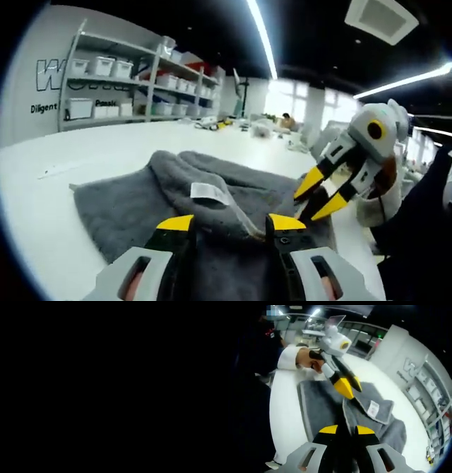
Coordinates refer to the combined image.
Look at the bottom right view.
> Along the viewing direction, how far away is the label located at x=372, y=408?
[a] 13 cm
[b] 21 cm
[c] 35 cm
[b]
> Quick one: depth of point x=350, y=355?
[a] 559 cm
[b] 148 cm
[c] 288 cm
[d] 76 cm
[d]
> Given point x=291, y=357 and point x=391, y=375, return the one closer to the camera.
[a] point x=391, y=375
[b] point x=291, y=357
[b]
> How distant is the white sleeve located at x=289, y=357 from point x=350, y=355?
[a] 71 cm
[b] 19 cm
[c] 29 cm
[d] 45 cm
[a]
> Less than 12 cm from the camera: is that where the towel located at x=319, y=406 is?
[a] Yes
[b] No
[b]
